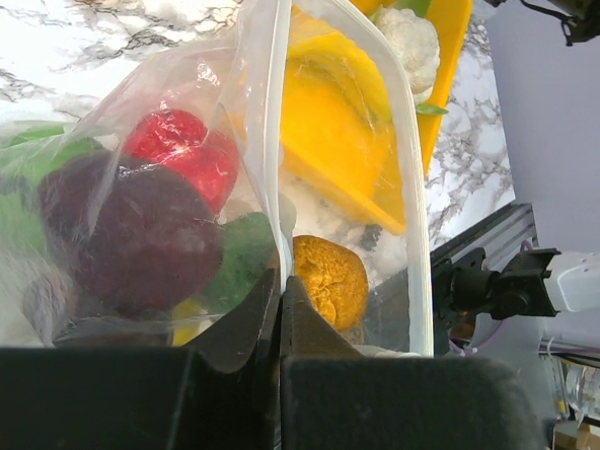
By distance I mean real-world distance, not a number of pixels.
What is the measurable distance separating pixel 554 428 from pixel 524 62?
2.535 ft

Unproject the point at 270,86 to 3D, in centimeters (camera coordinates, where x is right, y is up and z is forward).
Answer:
(-0.9, 4.3, 12.4)

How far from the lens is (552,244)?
0.775 m

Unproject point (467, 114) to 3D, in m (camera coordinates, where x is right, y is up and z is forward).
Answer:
(0.278, 0.184, 0.661)

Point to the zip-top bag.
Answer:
[173,98]

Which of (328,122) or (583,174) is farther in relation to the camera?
(583,174)

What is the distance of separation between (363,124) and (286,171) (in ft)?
0.465

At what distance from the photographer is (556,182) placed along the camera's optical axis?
2.414 ft

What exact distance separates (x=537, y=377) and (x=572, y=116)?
51.3cm

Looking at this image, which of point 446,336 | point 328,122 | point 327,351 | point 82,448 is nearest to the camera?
point 82,448

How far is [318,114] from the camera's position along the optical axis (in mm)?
446

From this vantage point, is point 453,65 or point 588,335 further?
point 588,335

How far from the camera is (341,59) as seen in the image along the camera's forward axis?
1.338 ft

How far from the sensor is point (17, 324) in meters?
0.269

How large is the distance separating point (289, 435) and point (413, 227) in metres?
0.189

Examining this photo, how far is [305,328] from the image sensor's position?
92 millimetres

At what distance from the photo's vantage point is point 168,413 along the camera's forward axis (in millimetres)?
32

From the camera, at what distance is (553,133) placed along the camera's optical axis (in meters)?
0.712
